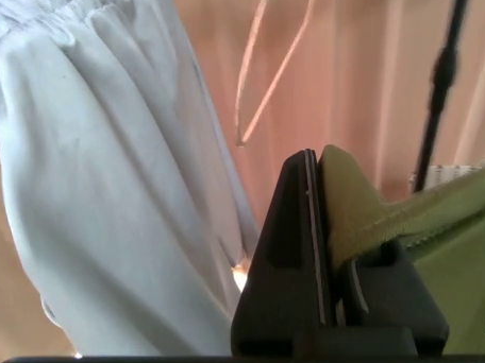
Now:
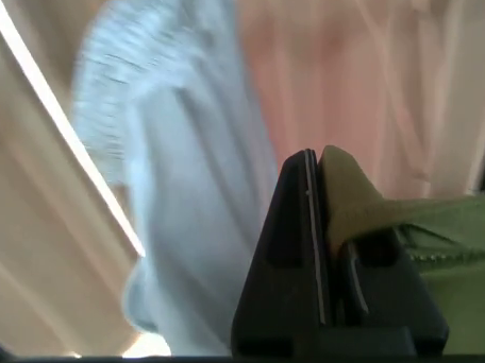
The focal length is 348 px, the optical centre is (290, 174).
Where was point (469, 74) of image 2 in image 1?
[409, 61]
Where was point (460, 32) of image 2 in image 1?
[399, 20]
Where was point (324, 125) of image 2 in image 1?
[273, 112]
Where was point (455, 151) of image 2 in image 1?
[400, 135]
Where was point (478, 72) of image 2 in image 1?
[417, 59]
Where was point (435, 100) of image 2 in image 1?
[379, 86]
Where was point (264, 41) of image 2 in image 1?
[207, 27]
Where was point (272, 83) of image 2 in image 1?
[218, 69]
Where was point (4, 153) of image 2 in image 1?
out of view
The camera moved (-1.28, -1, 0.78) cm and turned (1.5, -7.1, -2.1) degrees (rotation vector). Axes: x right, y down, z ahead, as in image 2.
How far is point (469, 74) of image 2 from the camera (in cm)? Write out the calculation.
Match in image 1: (409, 61)
Lens distortion: small
With the camera's turn undone = (409, 61) rotated by (-1.5, 7.1, 2.1) degrees = (463, 71)
Shift in x = 463 - 469 = -6 px, too small to triangulate
Depth by eye ~ 83.4 cm
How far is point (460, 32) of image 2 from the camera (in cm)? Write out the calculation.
Match in image 1: (399, 20)
Lens distortion: small
With the camera's turn undone = (399, 20) rotated by (-1.5, 7.1, 2.1) degrees = (453, 29)
Shift in x = 453 - 460 = -7 px, too small to triangulate
Depth by eye ~ 75.6 cm
